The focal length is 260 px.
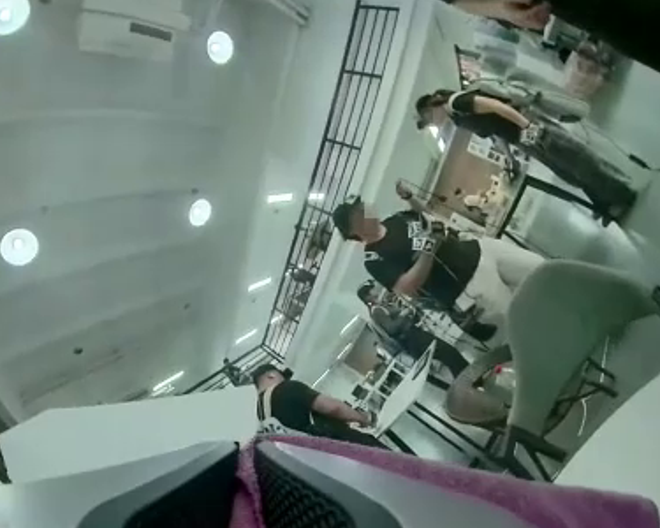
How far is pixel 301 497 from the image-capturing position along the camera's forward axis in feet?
0.215

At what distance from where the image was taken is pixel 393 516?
1.95 inches

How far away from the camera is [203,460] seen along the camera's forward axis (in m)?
0.070

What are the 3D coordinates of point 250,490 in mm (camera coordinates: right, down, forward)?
(-26, 90, 80)

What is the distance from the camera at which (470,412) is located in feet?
3.017

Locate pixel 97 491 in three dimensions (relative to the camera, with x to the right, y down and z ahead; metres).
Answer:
(-0.056, 0.058, 0.035)

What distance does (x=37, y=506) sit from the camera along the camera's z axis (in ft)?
0.067

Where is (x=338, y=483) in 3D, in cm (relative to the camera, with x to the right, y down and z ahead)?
(0.7, 6.5, 6.6)

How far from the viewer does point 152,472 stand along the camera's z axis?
0.172ft

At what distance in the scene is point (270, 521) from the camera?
7.5cm

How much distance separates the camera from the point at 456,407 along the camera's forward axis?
1002 millimetres

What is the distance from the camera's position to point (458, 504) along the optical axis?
0.177 ft
